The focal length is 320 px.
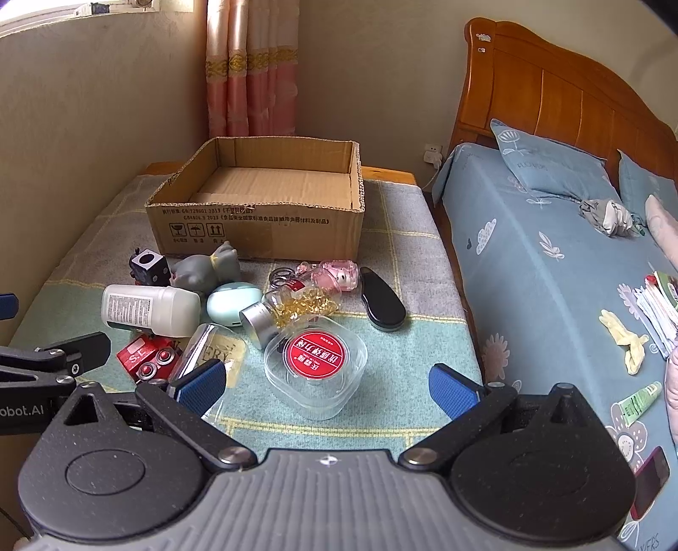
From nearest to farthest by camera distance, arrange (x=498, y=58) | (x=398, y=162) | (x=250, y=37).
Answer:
(x=250, y=37), (x=498, y=58), (x=398, y=162)

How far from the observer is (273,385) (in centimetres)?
24.3

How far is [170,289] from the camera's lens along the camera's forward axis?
24.8 centimetres

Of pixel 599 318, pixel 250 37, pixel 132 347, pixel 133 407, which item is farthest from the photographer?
pixel 250 37

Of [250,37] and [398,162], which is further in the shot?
[398,162]

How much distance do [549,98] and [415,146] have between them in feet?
2.423

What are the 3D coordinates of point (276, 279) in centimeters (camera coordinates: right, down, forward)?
(-6.0, -1.4, 35.6)

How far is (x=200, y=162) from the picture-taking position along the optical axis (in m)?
0.447

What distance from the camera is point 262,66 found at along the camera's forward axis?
2.424 ft

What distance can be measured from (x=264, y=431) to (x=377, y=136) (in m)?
1.477

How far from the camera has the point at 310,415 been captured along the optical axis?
24.3 cm

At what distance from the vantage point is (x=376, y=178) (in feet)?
1.846

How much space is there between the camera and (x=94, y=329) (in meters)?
0.282

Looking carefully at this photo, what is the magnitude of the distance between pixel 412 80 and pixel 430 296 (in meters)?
1.292

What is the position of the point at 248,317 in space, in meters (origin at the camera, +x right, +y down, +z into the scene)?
(-0.069, 0.023, 0.264)

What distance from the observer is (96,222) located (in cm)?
41.6

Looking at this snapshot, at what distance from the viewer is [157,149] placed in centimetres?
60.2

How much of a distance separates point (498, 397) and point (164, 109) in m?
0.810

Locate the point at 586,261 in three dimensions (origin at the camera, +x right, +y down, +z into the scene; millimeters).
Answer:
(698, -80, 643)

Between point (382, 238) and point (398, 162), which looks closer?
point (382, 238)

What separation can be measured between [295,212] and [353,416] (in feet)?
0.685

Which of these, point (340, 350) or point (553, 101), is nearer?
point (340, 350)

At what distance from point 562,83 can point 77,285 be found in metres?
1.803
